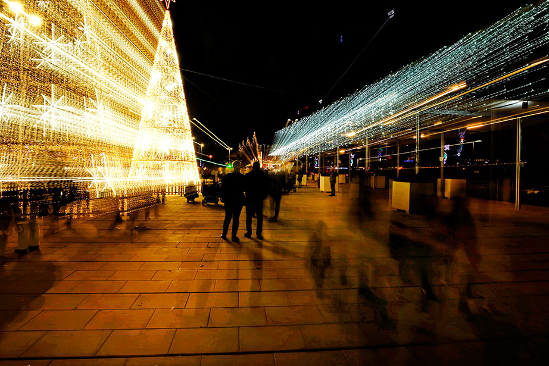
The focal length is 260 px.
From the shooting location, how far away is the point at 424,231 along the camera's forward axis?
6.51m

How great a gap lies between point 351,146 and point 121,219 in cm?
2420

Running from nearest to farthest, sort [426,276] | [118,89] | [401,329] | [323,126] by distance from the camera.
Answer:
[401,329] < [426,276] < [118,89] < [323,126]

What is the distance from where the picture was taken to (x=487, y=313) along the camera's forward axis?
2.90 m

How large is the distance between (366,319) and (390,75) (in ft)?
37.6

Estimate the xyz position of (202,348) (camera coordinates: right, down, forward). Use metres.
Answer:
(-0.62, 1.41, 2.25)

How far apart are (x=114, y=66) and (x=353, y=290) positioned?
32.6 ft

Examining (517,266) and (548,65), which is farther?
(548,65)

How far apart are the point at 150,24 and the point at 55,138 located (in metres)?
5.99

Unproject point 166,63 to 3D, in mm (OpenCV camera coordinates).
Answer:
(-4105, -4518, 9685)

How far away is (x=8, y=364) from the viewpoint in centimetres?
199

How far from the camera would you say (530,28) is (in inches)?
248

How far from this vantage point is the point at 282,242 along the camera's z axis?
5.55 meters

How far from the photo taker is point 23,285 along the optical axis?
3326 millimetres

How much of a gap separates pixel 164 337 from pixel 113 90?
29.6ft

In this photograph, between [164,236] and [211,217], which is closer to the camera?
[164,236]

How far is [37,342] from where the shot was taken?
2.26 metres

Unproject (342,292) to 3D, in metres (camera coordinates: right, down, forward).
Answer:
(0.84, 1.36, 3.33)

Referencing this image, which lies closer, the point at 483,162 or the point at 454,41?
the point at 454,41

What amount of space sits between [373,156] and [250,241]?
2597cm

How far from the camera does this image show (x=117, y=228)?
21.3 ft

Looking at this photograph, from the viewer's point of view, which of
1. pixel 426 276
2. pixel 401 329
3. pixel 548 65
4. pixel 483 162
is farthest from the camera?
pixel 483 162

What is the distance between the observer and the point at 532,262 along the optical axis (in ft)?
14.8
